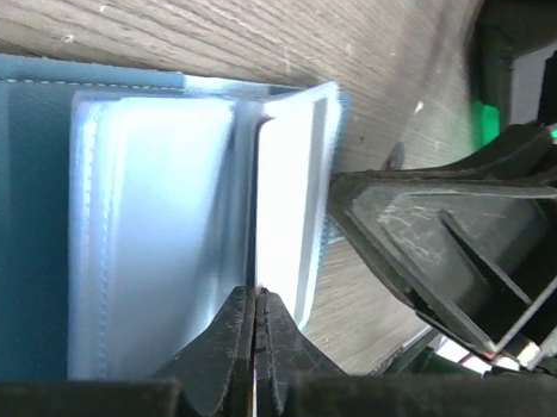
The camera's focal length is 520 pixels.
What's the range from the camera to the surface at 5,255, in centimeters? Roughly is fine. I'd say 9 centimeters.
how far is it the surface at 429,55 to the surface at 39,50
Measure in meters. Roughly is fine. About 0.23 meters, straight-line.
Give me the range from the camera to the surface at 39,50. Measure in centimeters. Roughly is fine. 9 centimeters, roughly.
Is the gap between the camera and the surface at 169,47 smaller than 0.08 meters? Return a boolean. false
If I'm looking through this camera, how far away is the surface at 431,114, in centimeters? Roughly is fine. It's about 31 centimeters away.
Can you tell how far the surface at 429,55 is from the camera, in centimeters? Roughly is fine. Depth: 27 centimeters.
